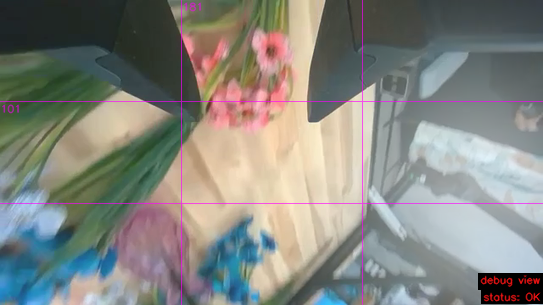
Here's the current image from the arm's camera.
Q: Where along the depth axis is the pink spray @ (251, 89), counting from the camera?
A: 0.242 metres
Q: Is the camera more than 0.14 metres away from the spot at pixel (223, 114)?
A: yes
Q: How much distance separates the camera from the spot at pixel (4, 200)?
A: 0.167 metres
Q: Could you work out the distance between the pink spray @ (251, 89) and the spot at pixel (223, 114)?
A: 0.033 metres
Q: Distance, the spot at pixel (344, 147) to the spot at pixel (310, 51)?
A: 0.169 metres
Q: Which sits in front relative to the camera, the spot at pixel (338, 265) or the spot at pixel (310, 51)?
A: the spot at pixel (310, 51)
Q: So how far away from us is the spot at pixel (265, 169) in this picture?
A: 0.318 metres
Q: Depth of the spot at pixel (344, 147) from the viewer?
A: 0.415 metres
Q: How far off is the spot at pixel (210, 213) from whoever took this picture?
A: 0.288 metres
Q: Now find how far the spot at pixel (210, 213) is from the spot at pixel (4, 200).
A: 0.160 metres
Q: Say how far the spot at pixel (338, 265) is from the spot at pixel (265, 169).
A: 0.362 metres
